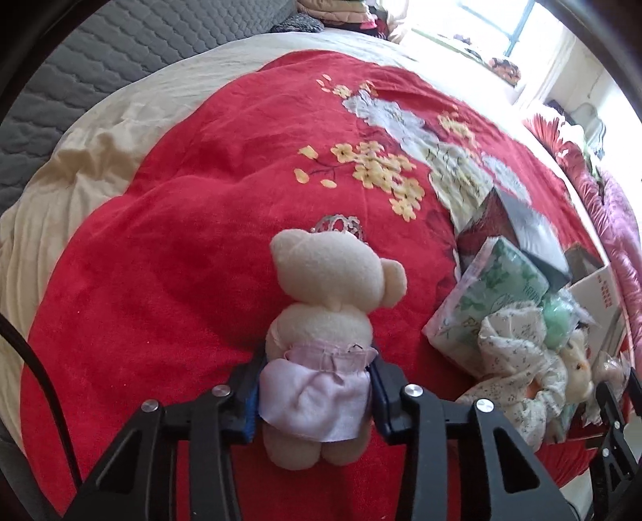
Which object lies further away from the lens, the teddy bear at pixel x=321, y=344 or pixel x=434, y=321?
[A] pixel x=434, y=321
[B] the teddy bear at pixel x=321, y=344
A
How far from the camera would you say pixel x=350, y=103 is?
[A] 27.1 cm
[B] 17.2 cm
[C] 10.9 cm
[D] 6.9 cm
A
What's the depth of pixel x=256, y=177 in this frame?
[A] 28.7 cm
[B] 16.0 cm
B
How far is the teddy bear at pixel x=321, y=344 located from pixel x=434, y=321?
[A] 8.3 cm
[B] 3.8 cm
A
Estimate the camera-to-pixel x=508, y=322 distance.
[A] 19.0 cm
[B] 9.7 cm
B
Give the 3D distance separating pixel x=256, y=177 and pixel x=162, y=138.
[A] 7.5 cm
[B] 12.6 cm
B
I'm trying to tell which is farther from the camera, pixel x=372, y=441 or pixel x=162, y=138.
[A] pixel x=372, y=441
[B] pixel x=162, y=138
B
